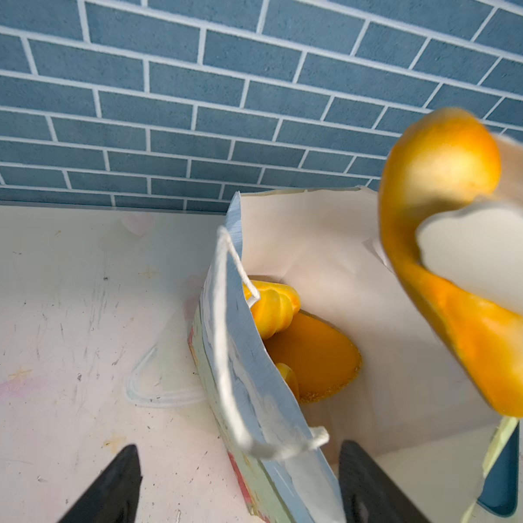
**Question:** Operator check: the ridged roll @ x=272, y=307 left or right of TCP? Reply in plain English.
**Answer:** I'm going with right.

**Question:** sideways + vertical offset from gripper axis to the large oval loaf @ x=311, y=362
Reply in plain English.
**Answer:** Go 7.6 cm right and 10.9 cm down.

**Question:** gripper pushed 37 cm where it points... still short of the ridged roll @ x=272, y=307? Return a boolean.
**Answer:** false

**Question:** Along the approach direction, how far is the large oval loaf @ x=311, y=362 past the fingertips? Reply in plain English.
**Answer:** Around 16.8 cm forward.

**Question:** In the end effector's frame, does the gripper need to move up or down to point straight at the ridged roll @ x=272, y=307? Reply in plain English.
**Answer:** The gripper should go down.

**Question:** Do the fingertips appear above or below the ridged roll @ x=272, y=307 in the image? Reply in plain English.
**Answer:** The fingertips appear below the ridged roll @ x=272, y=307 in the image.

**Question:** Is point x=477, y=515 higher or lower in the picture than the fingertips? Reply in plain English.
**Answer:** In the picture, point x=477, y=515 appears lower than the fingertips.

